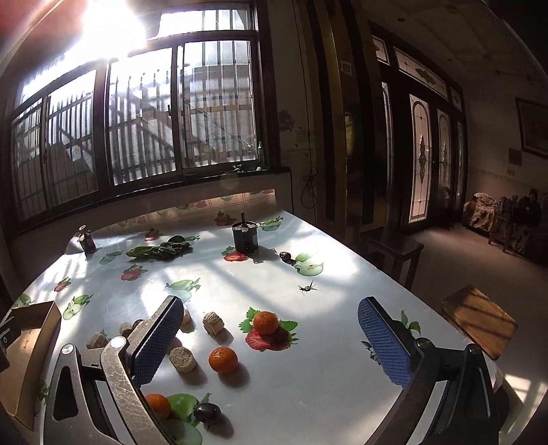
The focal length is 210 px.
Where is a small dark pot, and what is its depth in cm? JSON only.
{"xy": [245, 238], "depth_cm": 48.7}
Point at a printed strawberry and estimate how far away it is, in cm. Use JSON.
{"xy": [258, 341], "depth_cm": 25.0}
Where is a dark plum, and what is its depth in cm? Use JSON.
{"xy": [207, 411], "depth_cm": 14.0}
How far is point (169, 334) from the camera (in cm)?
8.5
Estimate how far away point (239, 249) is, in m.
0.503
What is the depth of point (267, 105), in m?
1.273
